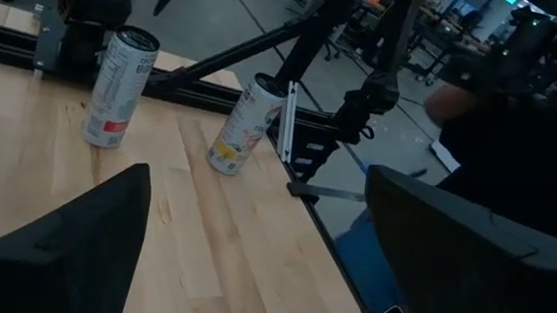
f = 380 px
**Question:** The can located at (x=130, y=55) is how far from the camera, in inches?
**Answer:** 16.9 in

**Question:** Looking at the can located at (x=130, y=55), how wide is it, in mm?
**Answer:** 54 mm

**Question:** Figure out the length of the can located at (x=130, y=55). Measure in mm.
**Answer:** 162 mm

